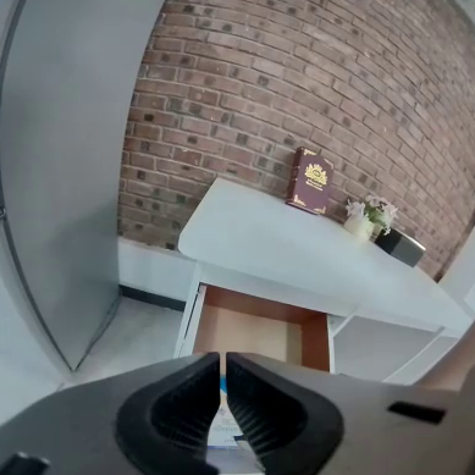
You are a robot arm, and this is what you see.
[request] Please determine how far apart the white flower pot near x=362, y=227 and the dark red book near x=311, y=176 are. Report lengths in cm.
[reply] 27.8cm
